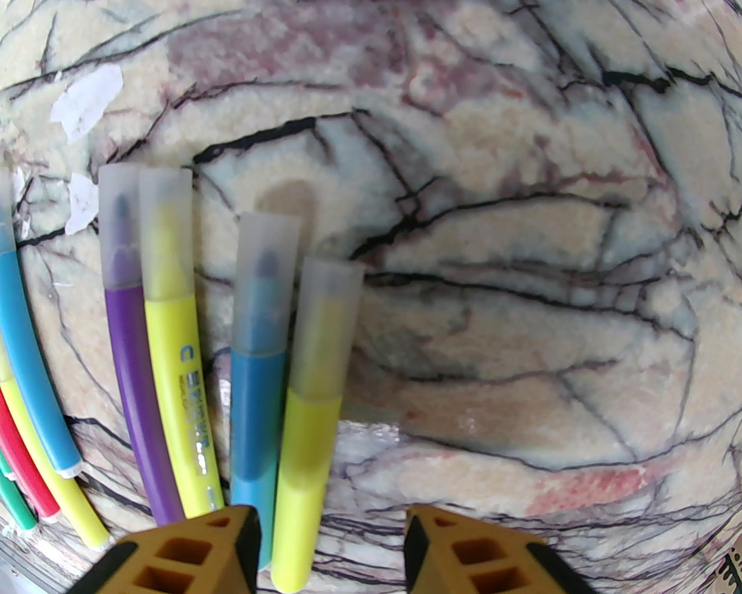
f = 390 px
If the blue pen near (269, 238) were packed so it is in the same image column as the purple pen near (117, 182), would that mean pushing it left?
yes
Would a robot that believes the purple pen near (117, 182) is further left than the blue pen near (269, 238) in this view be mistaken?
no
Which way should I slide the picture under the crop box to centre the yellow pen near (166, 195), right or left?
right
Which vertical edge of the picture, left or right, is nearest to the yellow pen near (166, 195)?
left
